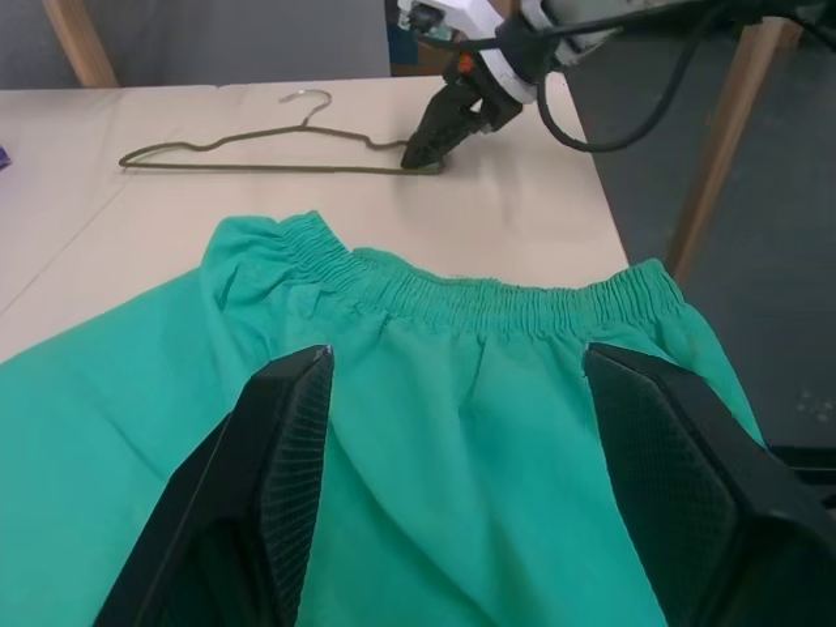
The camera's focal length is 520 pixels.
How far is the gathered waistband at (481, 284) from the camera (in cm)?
26.9
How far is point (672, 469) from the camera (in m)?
0.07
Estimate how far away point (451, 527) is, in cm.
16.8
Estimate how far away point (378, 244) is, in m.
0.34
